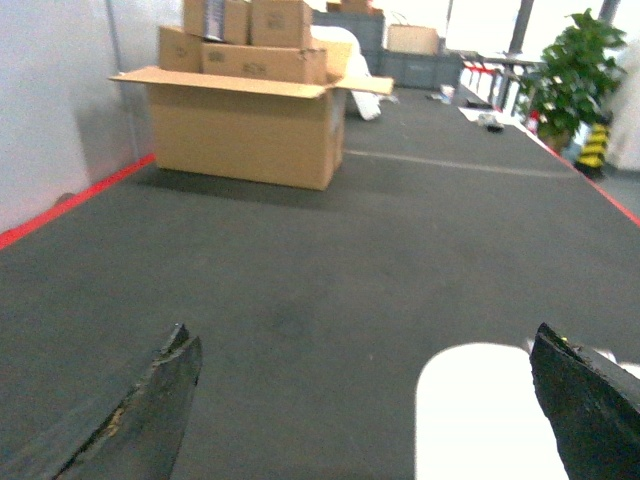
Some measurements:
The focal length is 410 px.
How far away from the viewer does the point at (470, 304) sit? (Unit: centimetres)
Along the camera's viewing axis, the point at (470, 304) is 64.0cm out.
Calculate the distance from the point at (466, 324) to the point at (560, 402). (Unit: centimetres)
The vector from the point at (466, 324) to the point at (560, 402) has a length of 53.6cm.
More than 200cm between the camera and the point at (118, 229)?
Nope.
How far off is the point at (33, 212) from whoever took this picture? (Unit: centimetres)
The point at (33, 212) appears at a camera distance of 80.4cm.
How far away does the point at (466, 324) sit from the point where this was shot? (Unit: centimetres)
The point at (466, 324) appears at a camera distance of 59.5cm.
What depth does the camera see the point at (560, 402) at? (Unit: centimetres)
Looking through the camera, the point at (560, 402) is about 8.8cm away.
